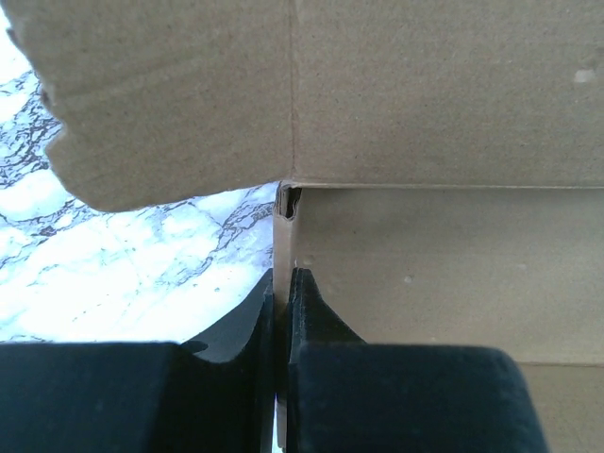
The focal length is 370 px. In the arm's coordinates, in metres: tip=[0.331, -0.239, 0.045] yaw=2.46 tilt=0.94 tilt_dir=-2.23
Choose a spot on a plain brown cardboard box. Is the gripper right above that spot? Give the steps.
Plain brown cardboard box: pixel (449, 115)
Going straight down, the gripper lands at: (292, 273)
Gap right in the image ≈ 0.039 m
Gap up in the image ≈ 0.036 m
Image right, in the arm's axes = (cos(yaw), sin(yaw)) = (cos(2.46), sin(2.46)) = (-0.777, 0.630)
Image up, in the arm's axes = (-sin(yaw), cos(yaw)) = (-0.630, -0.777)
Move = gap right * image right + gap up * image up = 0.039 * (-0.777, 0.630) + 0.036 * (-0.630, -0.777) = (-0.053, -0.003) m
Goal = tip + move = (0.331, -0.239) + (-0.053, -0.003) = (0.278, -0.242) m
Distance to move = sqrt((-0.053)^2 + (-0.003)^2) = 0.053 m
Lined up (within 0.02 m)? 0.053 >= 0.02, so no
